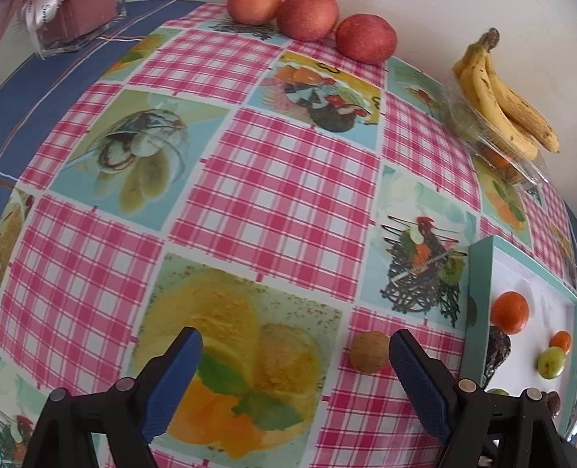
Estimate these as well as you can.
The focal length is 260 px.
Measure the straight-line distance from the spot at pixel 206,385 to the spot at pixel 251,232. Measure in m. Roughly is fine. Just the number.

0.09

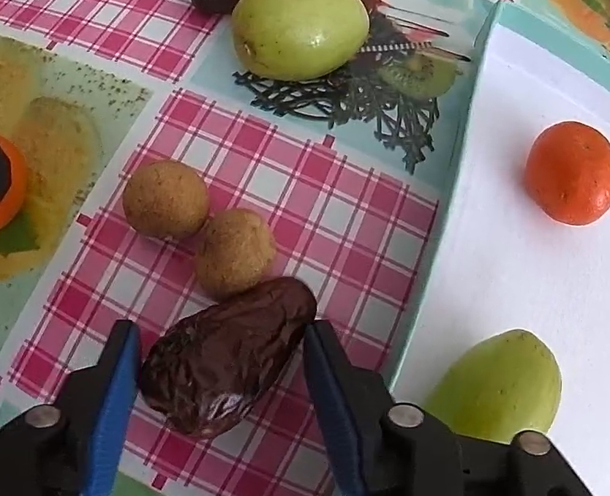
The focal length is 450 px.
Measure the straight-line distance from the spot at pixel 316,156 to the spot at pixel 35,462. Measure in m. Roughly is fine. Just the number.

0.13

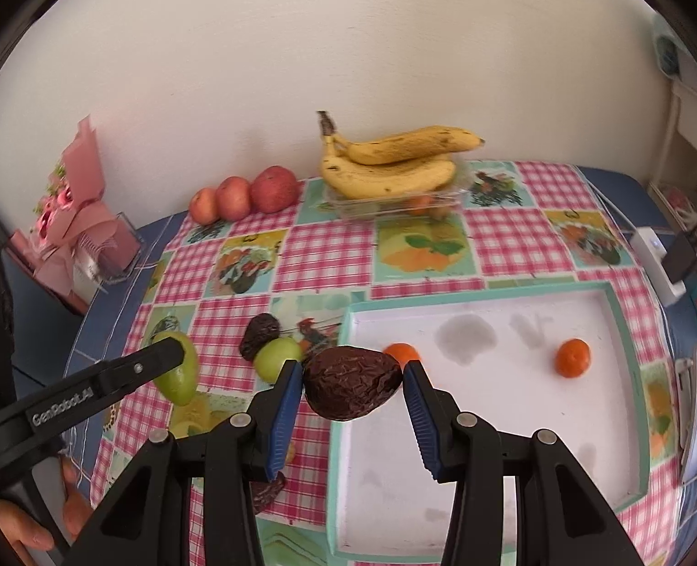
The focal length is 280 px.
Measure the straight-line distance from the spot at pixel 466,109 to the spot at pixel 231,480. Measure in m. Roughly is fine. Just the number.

0.49

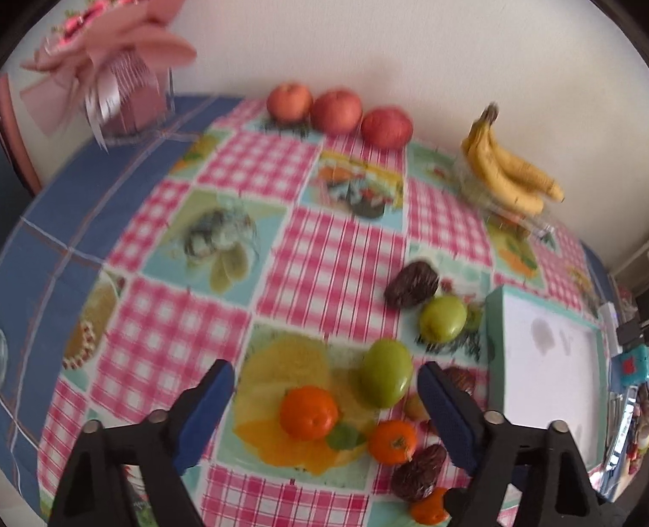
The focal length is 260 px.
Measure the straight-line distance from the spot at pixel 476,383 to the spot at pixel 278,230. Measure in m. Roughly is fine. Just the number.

0.24

